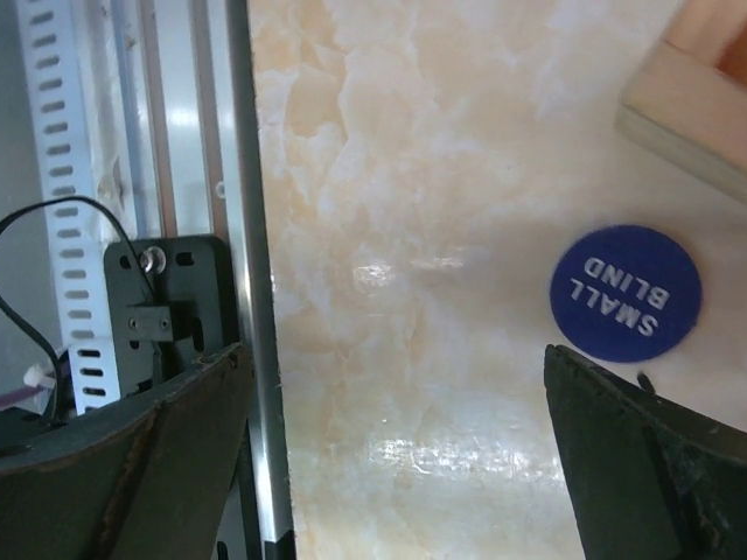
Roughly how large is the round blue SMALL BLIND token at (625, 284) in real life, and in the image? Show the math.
Real span ≈ 4.7 cm
Edge pixels: (625, 225), (625, 362)
Apparent span = 362 - 225 = 137 px
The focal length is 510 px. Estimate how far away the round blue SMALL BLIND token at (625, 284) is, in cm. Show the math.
Depth = focal length * real span / apparent span = 510 * 4.7 / 137 = 17.5 cm
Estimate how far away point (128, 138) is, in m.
0.242
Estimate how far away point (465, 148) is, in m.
0.188
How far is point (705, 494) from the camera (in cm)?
7.0
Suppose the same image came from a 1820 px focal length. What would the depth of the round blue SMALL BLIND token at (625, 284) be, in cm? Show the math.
Depth = focal length * real span / apparent span = 1820 * 4.7 / 137 = 62.4 cm
